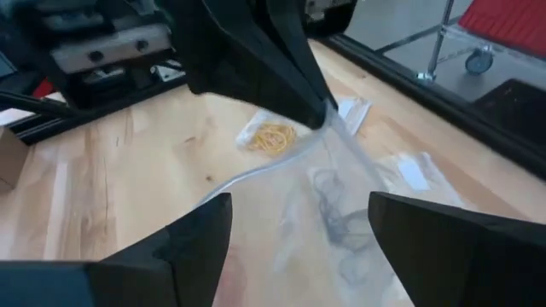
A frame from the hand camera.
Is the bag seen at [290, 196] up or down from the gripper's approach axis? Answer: Down.
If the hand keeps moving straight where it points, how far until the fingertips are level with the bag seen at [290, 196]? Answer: Roughly 19.8 centimeters.
